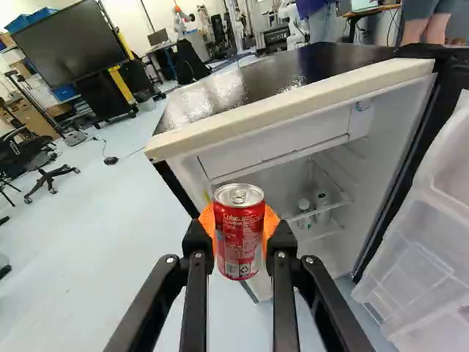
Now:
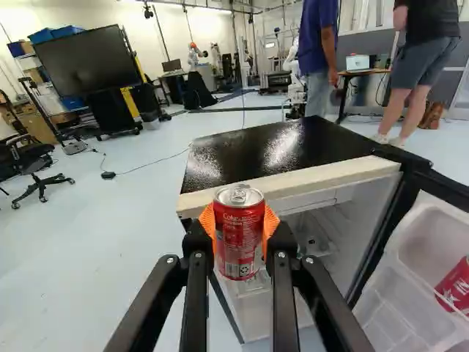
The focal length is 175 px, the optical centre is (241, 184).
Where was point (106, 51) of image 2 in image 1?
[86, 29]
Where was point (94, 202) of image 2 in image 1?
[101, 188]
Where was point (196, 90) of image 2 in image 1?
[187, 61]
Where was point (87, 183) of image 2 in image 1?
[92, 171]
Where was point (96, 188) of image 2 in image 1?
[101, 175]
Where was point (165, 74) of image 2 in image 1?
[153, 48]
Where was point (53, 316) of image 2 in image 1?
[76, 294]
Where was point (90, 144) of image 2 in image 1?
[89, 133]
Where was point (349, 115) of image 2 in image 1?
hidden
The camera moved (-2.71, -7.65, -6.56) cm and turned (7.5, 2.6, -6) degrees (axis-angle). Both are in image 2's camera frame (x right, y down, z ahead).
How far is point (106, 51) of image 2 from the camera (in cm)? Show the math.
In image 1: (86, 29)
Lens distortion: too large to triangulate
Depth ~ 295.7 cm
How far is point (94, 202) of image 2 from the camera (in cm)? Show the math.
In image 1: (101, 188)
Lens distortion: small
With the camera's turn undone = (101, 188) rotated by (-7.5, -2.6, 6) degrees = (86, 196)
Disparity in x = 86 - 94 = -8 px, too small to triangulate
Depth ~ 185.2 cm
